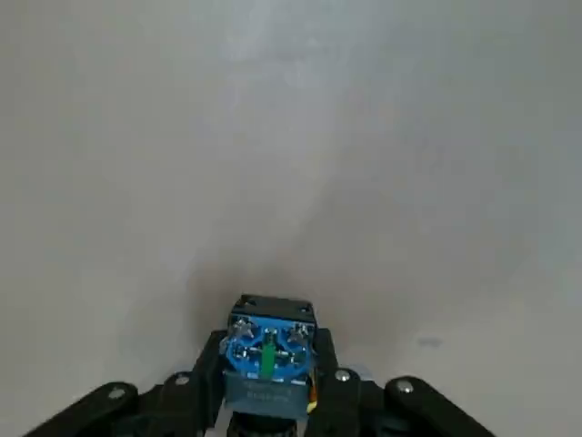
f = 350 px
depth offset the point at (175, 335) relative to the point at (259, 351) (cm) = 3.3
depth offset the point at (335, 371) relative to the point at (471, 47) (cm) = -4.9
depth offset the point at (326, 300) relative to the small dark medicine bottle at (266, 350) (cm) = 3.6
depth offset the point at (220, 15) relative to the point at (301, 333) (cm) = 2.1
